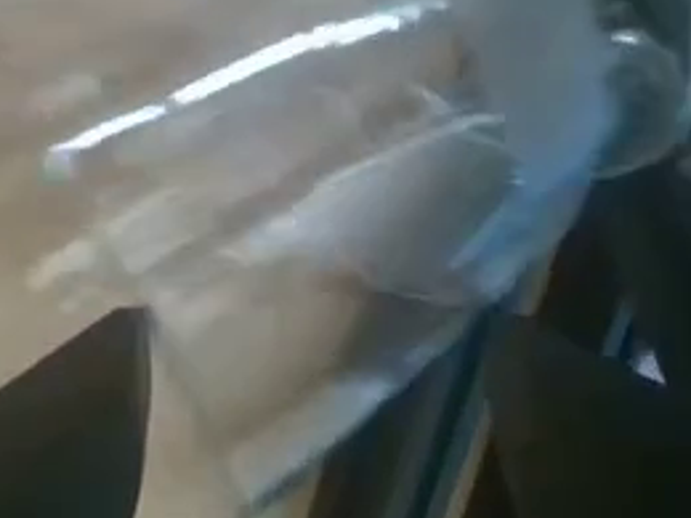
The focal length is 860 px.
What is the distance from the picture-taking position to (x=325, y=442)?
7.67 inches

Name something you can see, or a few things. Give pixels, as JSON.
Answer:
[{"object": "small clear glass", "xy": [304, 173]}]

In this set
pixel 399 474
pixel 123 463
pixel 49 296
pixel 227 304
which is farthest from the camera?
pixel 399 474

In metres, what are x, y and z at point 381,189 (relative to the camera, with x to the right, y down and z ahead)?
(0.007, -0.014, 0.176)

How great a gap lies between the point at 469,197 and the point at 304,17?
51 millimetres

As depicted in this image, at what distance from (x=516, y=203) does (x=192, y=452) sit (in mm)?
83

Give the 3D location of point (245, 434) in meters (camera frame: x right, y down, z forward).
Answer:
(-0.021, 0.036, 0.181)

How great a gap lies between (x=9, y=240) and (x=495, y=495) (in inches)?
5.04

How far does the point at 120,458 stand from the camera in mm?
73

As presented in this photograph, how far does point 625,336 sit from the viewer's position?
0.651ft

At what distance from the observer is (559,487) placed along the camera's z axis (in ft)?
0.290

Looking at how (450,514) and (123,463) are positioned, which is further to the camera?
(450,514)

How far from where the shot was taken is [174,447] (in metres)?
0.170

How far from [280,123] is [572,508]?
0.310 feet

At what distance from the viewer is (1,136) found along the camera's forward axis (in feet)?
0.421

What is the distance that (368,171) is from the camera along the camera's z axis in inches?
6.83

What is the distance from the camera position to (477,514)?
208mm

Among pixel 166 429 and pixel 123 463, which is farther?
pixel 166 429
